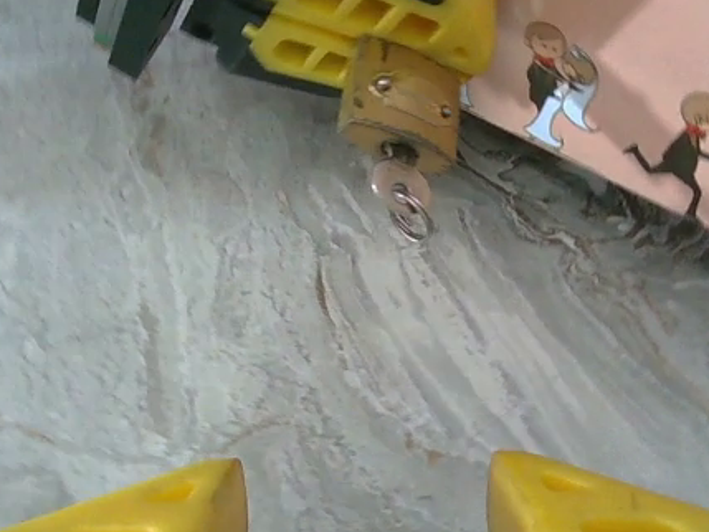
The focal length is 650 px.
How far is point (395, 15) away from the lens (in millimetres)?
144

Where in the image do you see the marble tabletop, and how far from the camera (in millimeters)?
[80,261], 224 millimeters

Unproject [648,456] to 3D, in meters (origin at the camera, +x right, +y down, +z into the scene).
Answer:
(0.082, 0.053, 0.180)

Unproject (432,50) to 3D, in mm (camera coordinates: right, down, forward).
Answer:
(19, -53, 156)

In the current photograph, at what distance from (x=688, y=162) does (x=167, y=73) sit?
0.706 feet

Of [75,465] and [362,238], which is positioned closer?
[75,465]

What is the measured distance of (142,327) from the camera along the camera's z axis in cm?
20.8

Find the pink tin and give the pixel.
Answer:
[656,45]

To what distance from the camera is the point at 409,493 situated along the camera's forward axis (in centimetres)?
17.6

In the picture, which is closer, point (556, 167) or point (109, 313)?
point (109, 313)

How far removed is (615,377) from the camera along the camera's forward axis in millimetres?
194

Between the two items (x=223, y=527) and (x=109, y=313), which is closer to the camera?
(x=223, y=527)

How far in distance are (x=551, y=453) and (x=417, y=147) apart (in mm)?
95

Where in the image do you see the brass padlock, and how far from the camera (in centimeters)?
[400,116], 14.7 centimeters

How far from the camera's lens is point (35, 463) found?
18.0cm

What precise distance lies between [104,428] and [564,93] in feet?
0.54

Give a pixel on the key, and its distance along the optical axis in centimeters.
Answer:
[395,182], 15.3 centimeters

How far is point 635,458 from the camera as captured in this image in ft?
0.59

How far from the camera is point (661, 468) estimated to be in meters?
0.18

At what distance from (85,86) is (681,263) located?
0.817 ft

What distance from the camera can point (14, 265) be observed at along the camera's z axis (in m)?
0.22
